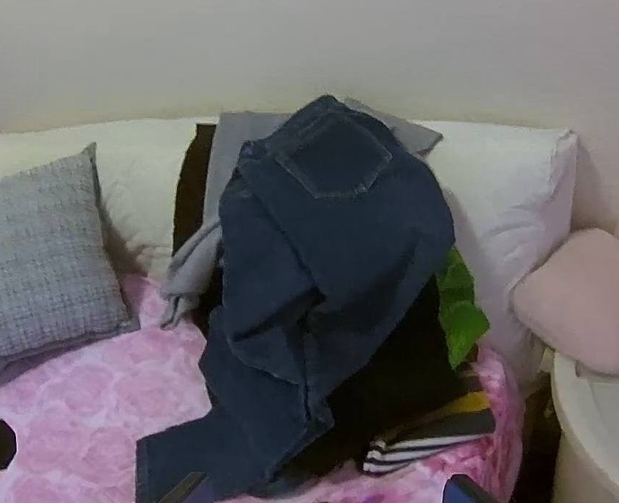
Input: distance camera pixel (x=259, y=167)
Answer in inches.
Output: About 29.7 in.
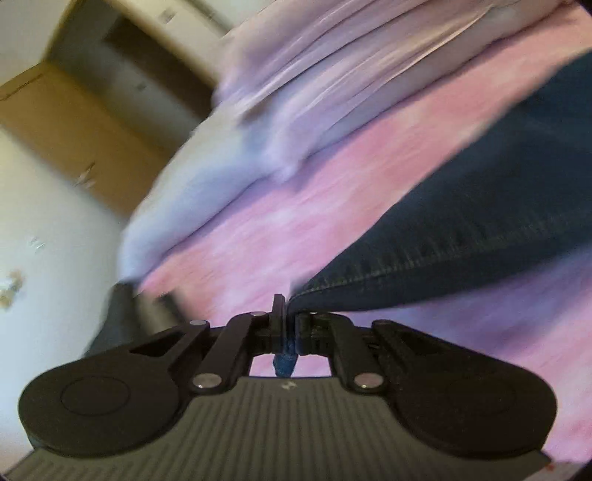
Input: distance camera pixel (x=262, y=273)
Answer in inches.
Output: About 14.7 in.
